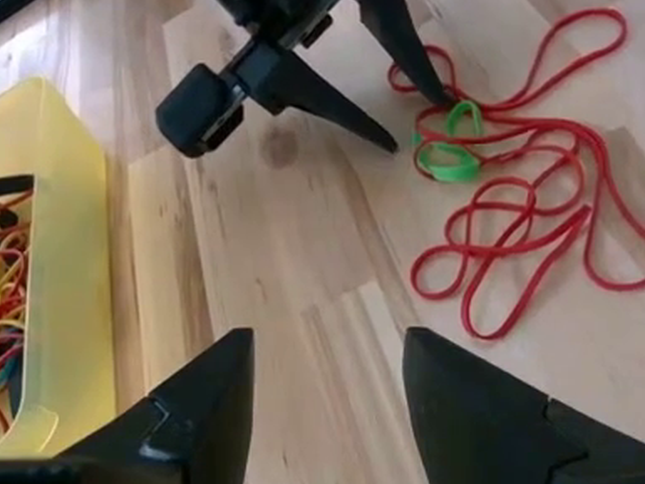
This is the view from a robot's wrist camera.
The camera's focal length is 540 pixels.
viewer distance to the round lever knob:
can't see any round lever knob
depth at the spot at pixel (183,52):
16.2 inches
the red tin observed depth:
not found
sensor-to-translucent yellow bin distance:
11.0 inches
